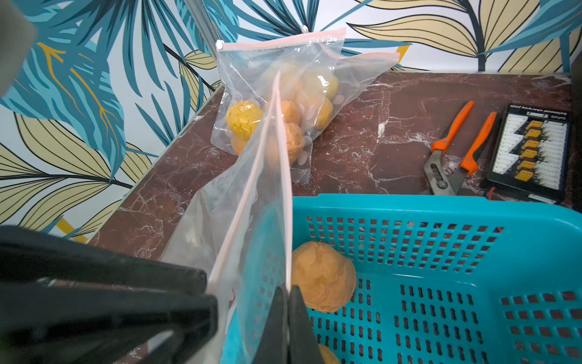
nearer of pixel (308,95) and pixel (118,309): Pixel (118,309)
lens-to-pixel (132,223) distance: 41.1 cm
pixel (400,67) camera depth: 46.2 cm
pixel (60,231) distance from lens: 44.1 cm
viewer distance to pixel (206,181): 41.8 cm
